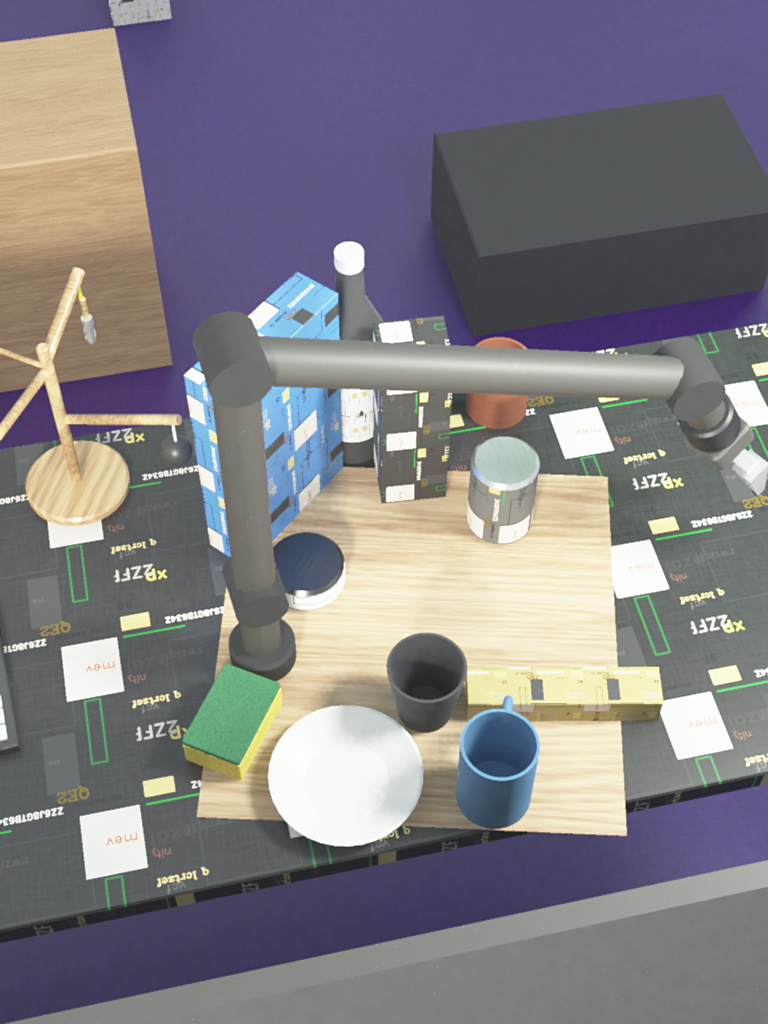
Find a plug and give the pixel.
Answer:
(87, 322)

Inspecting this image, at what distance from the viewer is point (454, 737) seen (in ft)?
5.063

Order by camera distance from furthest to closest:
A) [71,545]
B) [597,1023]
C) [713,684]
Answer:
[71,545] → [713,684] → [597,1023]

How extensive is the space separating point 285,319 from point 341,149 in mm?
2010

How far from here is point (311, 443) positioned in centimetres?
164.7

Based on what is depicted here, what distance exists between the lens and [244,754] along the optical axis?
1489mm

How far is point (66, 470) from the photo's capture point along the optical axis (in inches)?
68.16

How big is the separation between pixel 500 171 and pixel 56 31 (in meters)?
1.310

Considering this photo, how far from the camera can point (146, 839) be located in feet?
4.843

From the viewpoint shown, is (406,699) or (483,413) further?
(483,413)

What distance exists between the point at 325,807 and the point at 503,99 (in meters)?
2.407

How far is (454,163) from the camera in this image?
3037 mm

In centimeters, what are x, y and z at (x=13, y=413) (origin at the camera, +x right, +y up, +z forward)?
(-37.4, 9.9, 151.7)

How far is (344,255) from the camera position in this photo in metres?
1.534

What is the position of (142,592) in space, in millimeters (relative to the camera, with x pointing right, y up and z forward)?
(-265, -88, 1648)

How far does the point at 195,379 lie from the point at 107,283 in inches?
55.98

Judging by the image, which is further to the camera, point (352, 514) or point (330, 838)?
point (352, 514)

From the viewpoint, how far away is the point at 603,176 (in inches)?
118.72

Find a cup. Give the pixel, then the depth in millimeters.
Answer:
[426,679], 1567 millimeters
